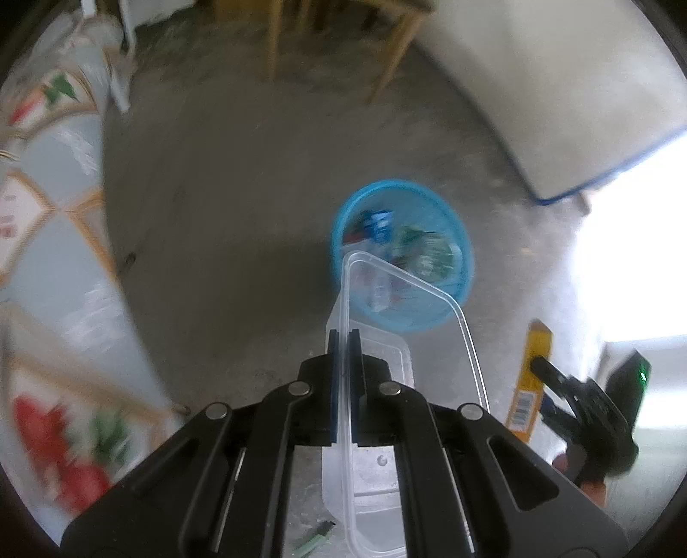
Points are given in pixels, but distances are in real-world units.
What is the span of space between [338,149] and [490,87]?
0.667m

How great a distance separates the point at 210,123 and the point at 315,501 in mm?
918

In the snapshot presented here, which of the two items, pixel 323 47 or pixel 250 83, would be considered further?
pixel 323 47

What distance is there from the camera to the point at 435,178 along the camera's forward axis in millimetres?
648

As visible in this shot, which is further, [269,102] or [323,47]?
[323,47]

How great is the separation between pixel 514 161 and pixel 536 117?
211mm

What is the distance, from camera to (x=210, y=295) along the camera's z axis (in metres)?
0.464

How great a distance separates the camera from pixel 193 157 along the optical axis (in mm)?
500

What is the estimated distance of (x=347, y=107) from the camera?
0.631 m

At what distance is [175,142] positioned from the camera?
492mm

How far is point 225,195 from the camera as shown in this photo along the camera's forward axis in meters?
0.505

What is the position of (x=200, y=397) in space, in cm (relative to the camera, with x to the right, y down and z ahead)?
(-27.9, 23.9, 41.7)

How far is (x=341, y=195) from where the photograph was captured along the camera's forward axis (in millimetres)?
569

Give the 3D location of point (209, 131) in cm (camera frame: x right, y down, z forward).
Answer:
(-33.3, -35.2, 52.1)

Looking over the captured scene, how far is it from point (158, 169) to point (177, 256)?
0.233 metres

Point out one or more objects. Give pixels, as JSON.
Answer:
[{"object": "wooden chair", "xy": [386, 56]}, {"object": "thin-walled container", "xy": [399, 326]}, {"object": "patterned tablecloth", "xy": [59, 241]}]

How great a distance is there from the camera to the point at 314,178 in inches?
22.09

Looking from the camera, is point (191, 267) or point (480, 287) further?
point (480, 287)
